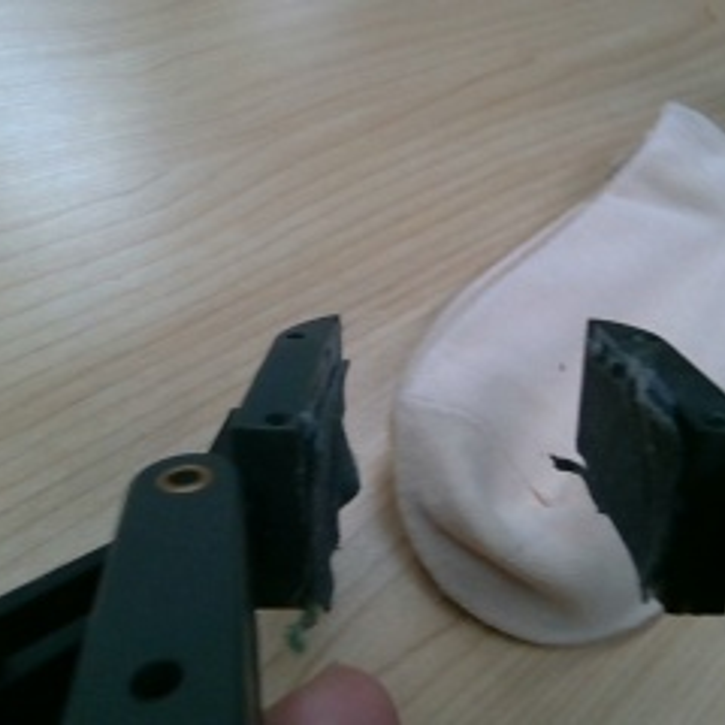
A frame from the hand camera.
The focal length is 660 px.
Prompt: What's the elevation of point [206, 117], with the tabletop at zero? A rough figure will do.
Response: Its height is 0 cm.

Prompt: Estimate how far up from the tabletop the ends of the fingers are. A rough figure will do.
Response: I'd estimate 3 cm.

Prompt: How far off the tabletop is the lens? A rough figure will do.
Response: It's 12 cm up.

